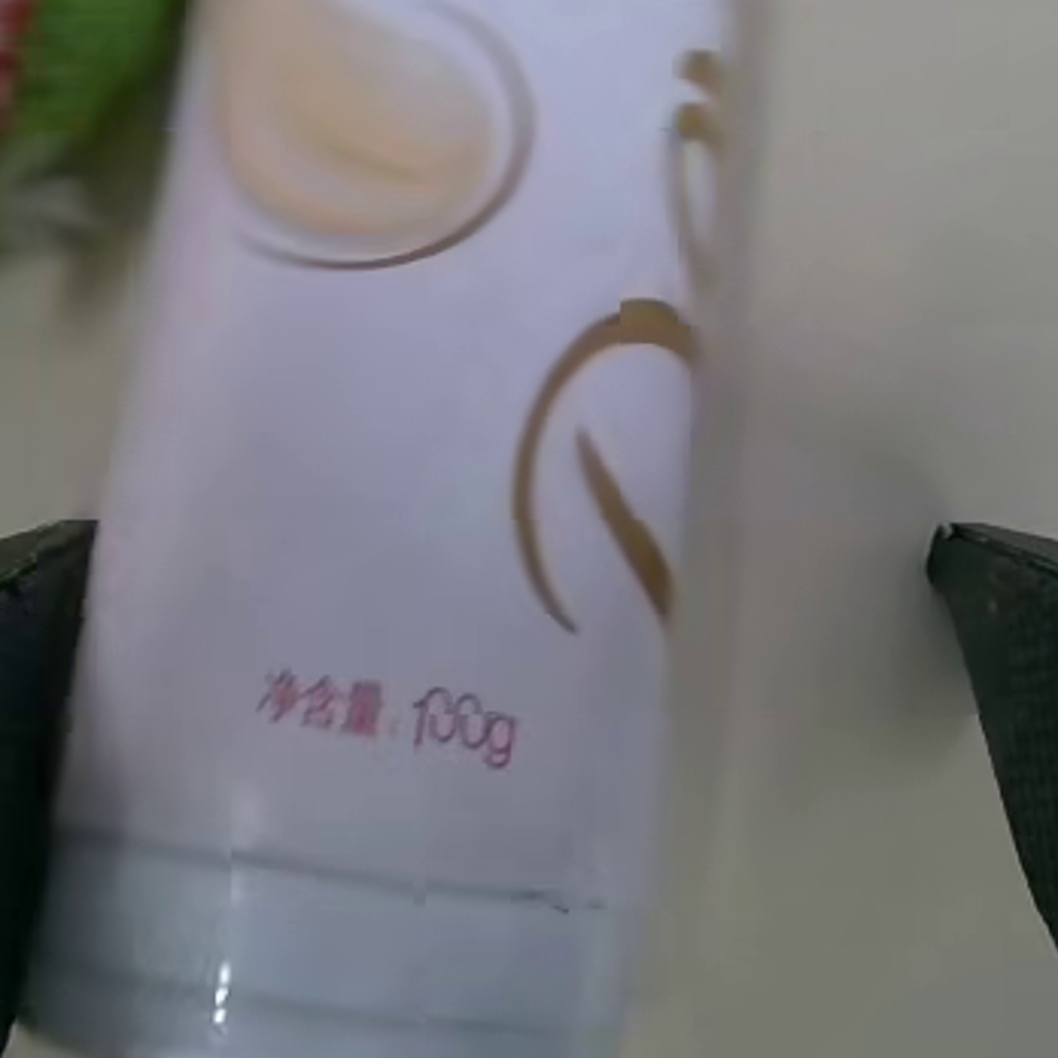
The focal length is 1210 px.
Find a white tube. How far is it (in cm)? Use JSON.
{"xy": [360, 776], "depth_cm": 7.8}
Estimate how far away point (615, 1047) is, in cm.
8.1
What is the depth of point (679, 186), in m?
0.098
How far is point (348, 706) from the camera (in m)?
0.080
